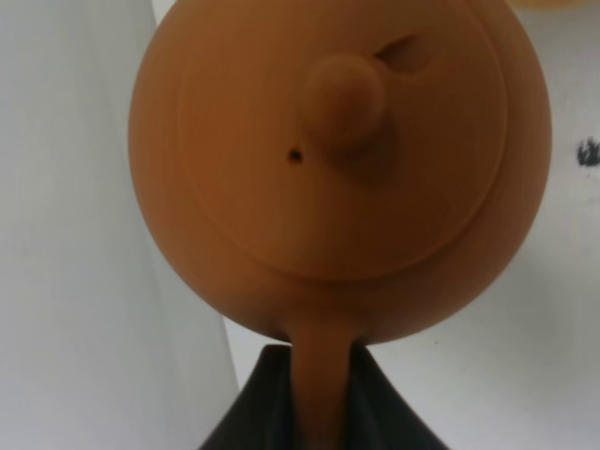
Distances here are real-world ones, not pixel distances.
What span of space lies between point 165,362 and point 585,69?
0.33 metres

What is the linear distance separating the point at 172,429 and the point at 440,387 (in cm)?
23.8

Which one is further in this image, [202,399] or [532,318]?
[202,399]

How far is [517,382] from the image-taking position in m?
0.22

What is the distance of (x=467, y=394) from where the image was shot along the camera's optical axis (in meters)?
0.23

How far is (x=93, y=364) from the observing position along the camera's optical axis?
0.37 m

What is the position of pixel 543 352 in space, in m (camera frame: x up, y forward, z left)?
(-0.047, 0.205, -0.088)

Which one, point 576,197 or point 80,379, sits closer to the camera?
point 576,197

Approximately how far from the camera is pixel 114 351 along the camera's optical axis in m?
0.38

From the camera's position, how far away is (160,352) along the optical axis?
40.1 centimetres

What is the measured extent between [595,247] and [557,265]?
0.58 inches

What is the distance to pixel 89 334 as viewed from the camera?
368 mm

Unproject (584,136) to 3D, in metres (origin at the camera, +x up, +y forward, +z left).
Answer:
(0.026, 0.180, -0.090)

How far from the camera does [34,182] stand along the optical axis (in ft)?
1.11

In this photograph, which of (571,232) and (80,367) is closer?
(571,232)

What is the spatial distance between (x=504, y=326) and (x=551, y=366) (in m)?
0.02

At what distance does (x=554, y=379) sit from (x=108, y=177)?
0.923ft

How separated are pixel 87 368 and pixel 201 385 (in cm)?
8.7

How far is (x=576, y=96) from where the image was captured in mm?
179

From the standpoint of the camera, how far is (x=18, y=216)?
1.100 ft

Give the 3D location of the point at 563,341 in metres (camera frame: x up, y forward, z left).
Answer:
(-0.042, 0.199, -0.092)
